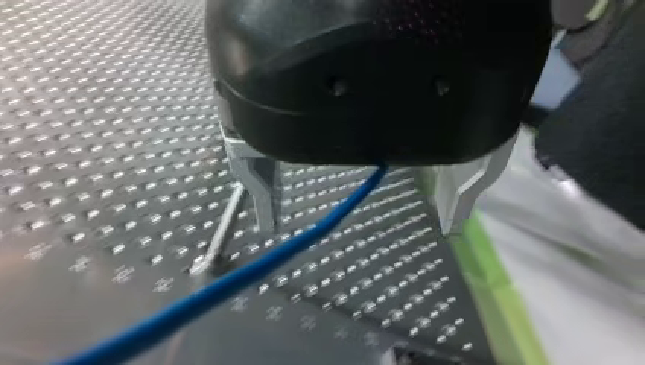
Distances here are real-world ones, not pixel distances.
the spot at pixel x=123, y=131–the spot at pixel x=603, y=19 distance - 48.4 inches
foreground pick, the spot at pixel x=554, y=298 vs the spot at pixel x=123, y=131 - The spot at pixel x=123, y=131
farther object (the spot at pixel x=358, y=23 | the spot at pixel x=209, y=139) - The spot at pixel x=209, y=139
